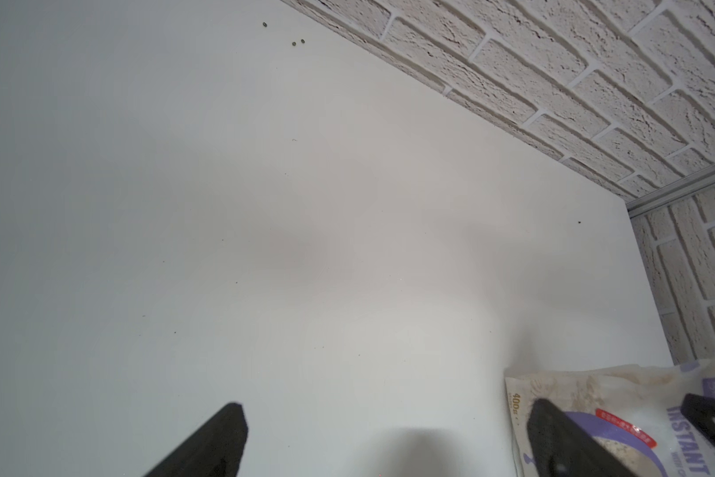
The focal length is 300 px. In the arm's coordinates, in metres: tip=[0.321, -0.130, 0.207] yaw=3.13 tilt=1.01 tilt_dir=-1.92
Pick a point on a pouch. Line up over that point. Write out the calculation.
Pouch: pixel (616, 395)
Going straight down, the gripper lands at: (283, 399)
Error right in the picture ~ 0.268 m
Error up in the picture ~ 0.003 m
Picture right, in the arm's axes = (cos(yaw), sin(yaw)) = (cos(3.13), sin(3.13)) = (-1.000, 0.012)
Picture up, in the arm's axes = (-sin(yaw), cos(yaw)) = (-0.012, -1.000)
Move = error right * picture right + error up * picture up = 0.268 * (-1.000, 0.012) + 0.003 * (-0.012, -1.000) = (-0.268, 0.000) m
Target = tip + move = (0.321, -0.130) + (-0.268, 0.000) = (0.053, -0.130) m
Length of the move = sqrt((-0.268)**2 + 0.000**2) = 0.268 m
Lined up already (within 0.02 m)? 0.268 >= 0.02, so no
